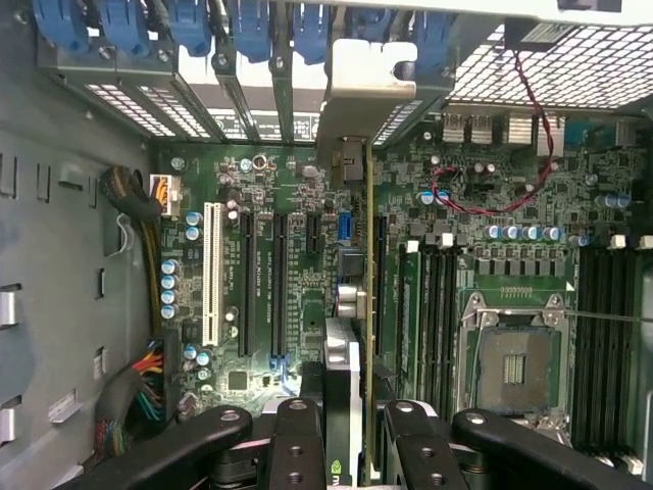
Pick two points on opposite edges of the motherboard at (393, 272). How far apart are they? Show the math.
Physical size ≈ 27.2 cm
Edges: (165, 261), (582, 282)
Apparent size = √((582 − 165)² + (282 − 261)²) = 418 px
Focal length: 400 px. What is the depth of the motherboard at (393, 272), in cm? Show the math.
Distance = focal length × physical size / apparent size = 400 × 27.2 / 418 = 26.0 cm
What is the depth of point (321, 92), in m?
0.163
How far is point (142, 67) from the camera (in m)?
0.140
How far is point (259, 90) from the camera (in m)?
0.162
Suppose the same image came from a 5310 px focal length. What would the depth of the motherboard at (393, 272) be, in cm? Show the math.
Distance = focal length × physical size / apparent size = 5310 × 27.2 / 418 = 345.5 cm
